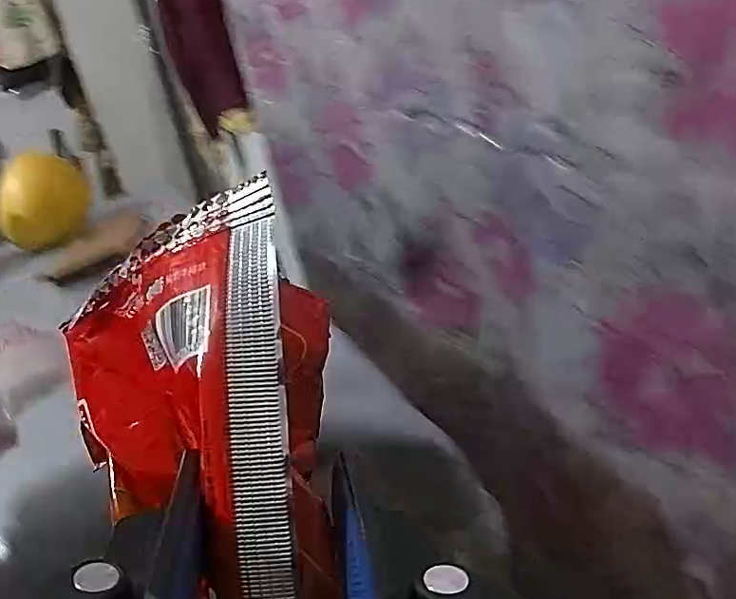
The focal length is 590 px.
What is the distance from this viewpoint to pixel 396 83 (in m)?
0.43

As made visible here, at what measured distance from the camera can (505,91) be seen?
0.32 metres

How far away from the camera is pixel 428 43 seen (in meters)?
0.37

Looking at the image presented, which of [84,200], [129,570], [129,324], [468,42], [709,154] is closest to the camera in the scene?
[129,570]

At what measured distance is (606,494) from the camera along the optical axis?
36.2cm

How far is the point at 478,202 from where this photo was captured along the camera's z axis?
0.40 m

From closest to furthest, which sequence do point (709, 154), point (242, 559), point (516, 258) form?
point (242, 559), point (709, 154), point (516, 258)

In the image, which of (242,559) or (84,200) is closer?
(242,559)

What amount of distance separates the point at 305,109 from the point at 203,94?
2.076ft

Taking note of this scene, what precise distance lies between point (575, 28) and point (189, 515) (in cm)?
26.1

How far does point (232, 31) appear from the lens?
0.73 meters

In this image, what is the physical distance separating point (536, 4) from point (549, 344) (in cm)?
21.2

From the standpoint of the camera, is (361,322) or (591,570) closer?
(591,570)

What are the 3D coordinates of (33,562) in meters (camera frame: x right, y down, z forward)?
(-0.128, 0.104, 0.185)

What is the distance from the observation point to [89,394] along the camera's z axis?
131mm

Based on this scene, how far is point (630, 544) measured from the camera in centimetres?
34.8

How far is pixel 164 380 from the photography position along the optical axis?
0.12m

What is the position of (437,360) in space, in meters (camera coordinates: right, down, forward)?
(0.068, 0.059, 0.567)

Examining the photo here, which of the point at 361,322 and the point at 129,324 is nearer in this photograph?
the point at 129,324

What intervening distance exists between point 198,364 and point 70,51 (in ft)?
8.29

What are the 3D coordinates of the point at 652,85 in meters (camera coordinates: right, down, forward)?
(0.126, -0.091, 0.220)

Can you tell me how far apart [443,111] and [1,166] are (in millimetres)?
2462

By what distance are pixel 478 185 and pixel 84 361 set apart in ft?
1.04
